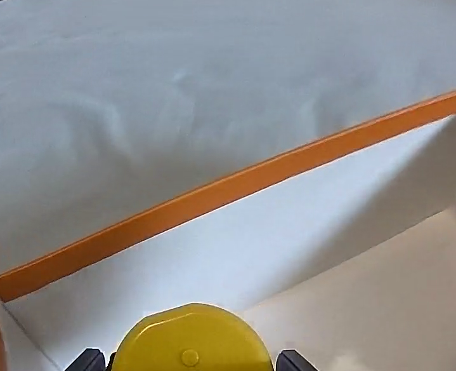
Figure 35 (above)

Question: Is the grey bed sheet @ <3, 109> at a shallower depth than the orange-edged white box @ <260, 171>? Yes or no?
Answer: no

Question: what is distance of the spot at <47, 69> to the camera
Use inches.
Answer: 21.6in

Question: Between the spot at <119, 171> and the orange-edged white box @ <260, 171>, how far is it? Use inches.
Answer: 8.3in

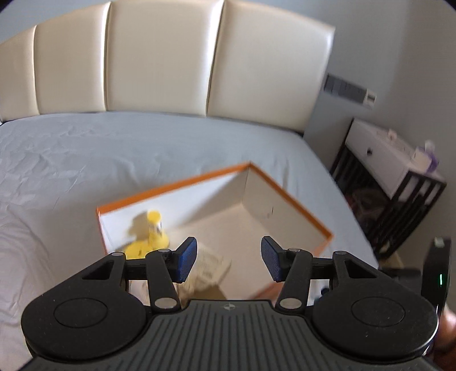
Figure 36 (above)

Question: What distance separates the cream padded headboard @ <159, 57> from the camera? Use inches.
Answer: 27.0in

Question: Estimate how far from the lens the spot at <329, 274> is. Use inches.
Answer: 3.4in

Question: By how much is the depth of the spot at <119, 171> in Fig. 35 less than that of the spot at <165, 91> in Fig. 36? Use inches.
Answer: 15.1in

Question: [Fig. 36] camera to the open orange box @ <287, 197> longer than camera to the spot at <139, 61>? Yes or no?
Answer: no

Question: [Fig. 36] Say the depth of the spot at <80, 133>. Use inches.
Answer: 25.8in

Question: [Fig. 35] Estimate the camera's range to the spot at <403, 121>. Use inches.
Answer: 9.6in

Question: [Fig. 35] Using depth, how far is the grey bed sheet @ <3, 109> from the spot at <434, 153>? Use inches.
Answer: 17.5in

